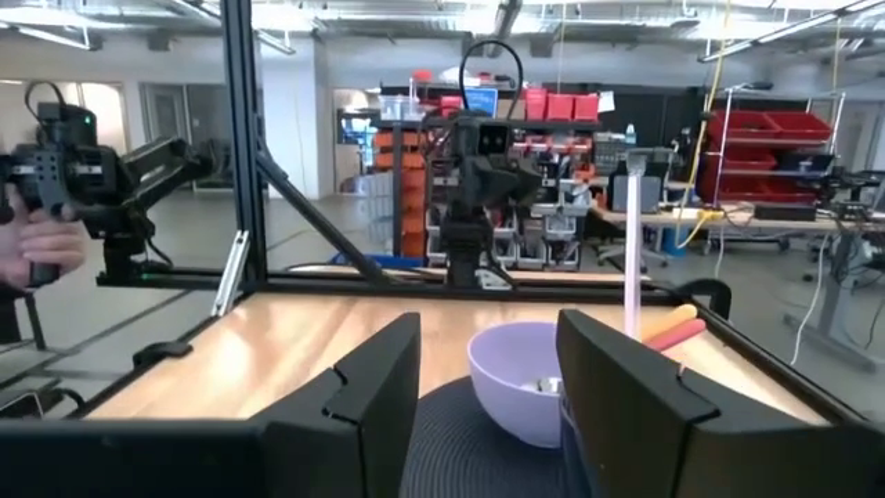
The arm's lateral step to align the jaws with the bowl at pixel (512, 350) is 0.06 meters to the right.
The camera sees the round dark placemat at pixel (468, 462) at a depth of 0.37 meters.
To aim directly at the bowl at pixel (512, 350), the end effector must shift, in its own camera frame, down.
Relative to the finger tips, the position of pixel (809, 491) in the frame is lower.
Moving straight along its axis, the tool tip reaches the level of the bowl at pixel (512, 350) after 0.30 meters.
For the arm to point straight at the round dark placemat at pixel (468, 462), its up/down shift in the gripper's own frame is 0.24 meters down.
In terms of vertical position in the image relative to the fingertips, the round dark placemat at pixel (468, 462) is further down.
